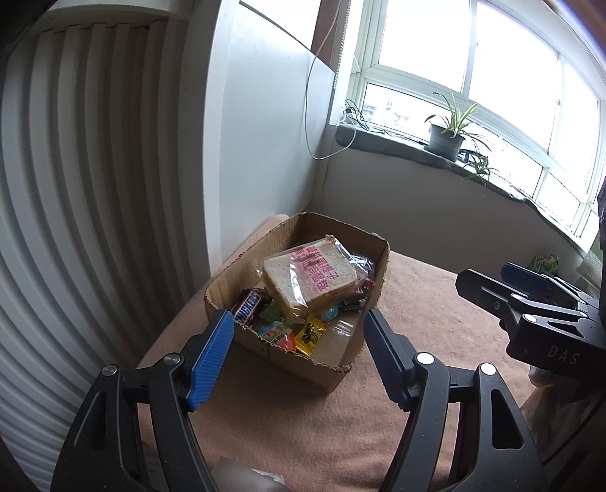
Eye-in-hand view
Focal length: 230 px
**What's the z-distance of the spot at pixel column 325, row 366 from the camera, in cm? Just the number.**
17.9

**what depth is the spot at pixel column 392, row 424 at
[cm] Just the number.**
18.4

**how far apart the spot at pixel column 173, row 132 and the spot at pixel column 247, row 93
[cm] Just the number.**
12.0

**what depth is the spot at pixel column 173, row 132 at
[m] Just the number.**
0.220

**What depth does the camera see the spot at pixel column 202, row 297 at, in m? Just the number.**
0.304

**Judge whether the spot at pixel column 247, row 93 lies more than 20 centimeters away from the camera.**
yes

